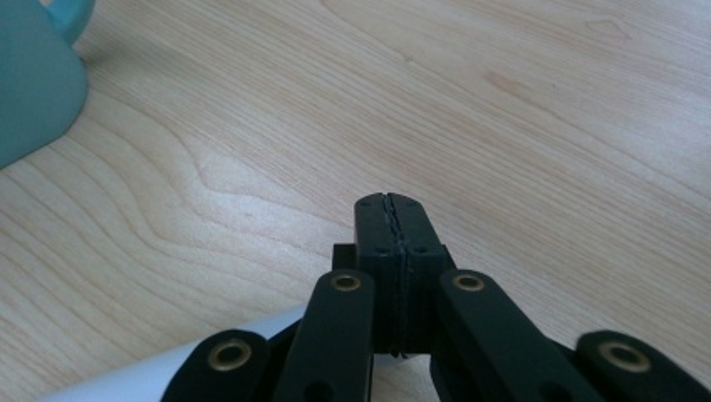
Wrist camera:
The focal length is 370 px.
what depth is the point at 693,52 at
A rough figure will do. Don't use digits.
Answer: Seven inches
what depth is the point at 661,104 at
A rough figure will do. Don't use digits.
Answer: Six inches
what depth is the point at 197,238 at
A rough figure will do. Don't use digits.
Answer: Five inches
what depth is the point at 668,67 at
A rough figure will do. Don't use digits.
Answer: Seven inches
